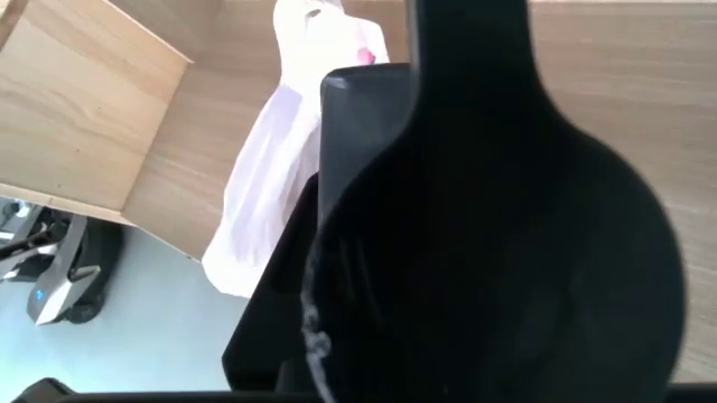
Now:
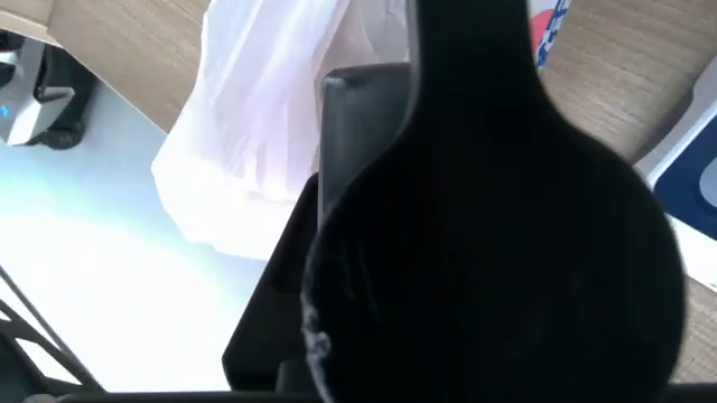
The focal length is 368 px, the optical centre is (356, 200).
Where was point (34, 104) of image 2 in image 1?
[65, 284]
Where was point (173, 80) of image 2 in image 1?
[203, 228]
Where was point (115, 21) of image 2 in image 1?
[167, 202]
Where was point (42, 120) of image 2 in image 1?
[70, 297]
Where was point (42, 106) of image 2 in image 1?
[72, 285]
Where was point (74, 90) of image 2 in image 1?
[100, 267]
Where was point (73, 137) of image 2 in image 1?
[93, 309]
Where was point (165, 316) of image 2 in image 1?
out of view
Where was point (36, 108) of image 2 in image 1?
[67, 287]
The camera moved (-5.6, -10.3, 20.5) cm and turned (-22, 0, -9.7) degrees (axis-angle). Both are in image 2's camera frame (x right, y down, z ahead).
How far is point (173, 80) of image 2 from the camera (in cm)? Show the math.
In image 1: (203, 228)
Lens distortion: small
Without the rotation = (203, 228) rotated by (22, 0, 9.7) degrees = (204, 55)
Parallax in x = 204 - 173 = 31 px
Pixels from centre = 204 - 356 = -152 px
Depth = (focal length * move right - pixels from centre * move ahead) / parallax = (368 * (-5.6) - (-152) * 20.5) / 31 = (-2060.8 - (-3116)) / 31 = 1055.2 / 31 = 34.0 cm
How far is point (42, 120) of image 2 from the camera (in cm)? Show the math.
In image 1: (70, 297)
Lens distortion: small
Without the rotation = (70, 297) rotated by (22, 0, 9.7) degrees = (70, 104)
Parallax in x = 70 - 42 = 28 px
Pixels from centre = 70 - 356 = -286 px
Depth = (focal length * move right - pixels from centre * move ahead) / parallax = (368 * (-5.6) - (-286) * 20.5) / 28 = (-2060.8 - (-5863)) / 28 = 3802.2 / 28 = 135.8 cm
